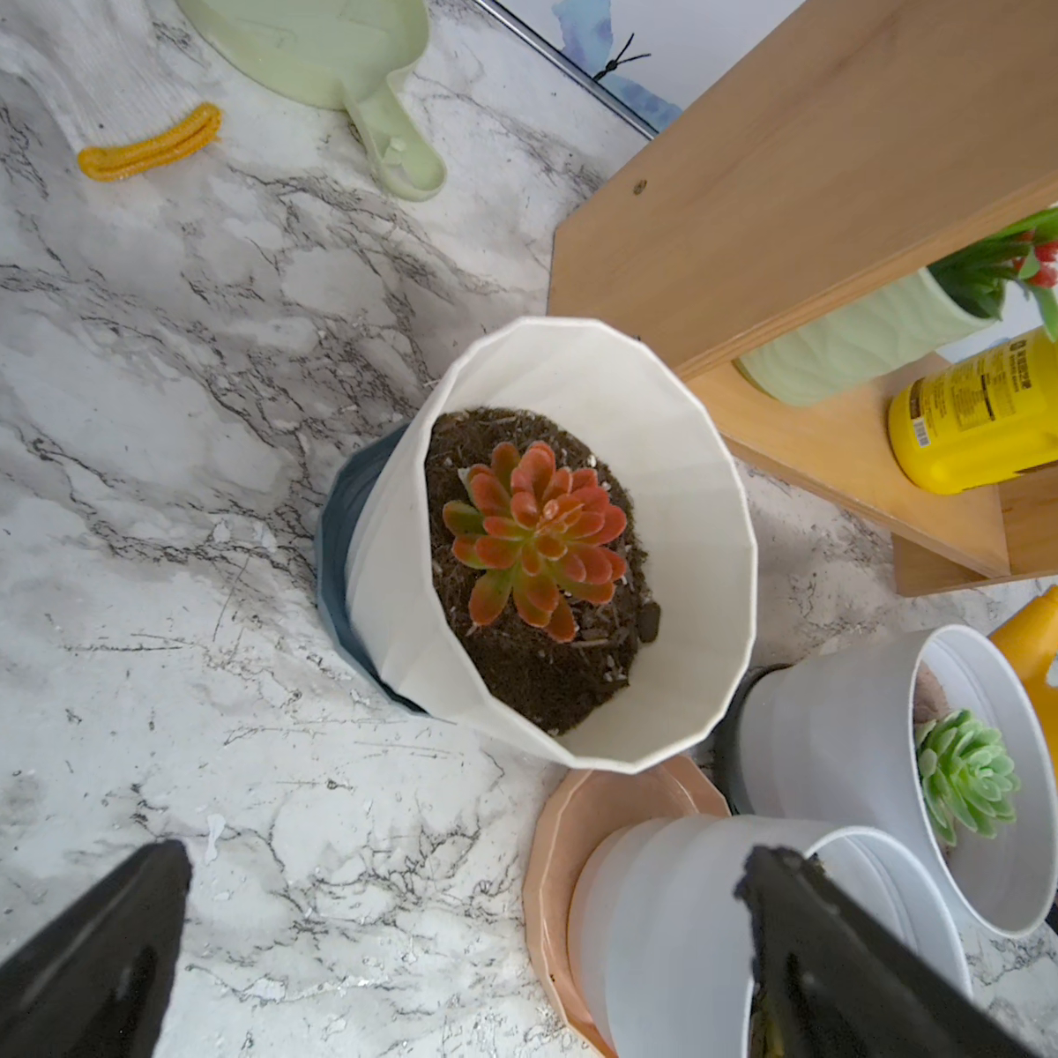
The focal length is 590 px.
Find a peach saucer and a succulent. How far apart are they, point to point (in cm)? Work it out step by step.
Peach saucer: pixel (600, 802), depth: about 30.6 cm
Succulent: pixel (536, 526), depth: about 19.8 cm
Gap in the image plane: about 13.9 cm
Depth gap = 30.6 - 19.8 = 10.8 cm
Straight-line distance = sqrt(gap in the image plane^2 + depth gap^2) = sqrt(13.9^2 + 10.8^2) = 17.6 cm
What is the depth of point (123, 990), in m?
0.084
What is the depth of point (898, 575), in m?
0.501
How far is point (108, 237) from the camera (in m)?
0.258
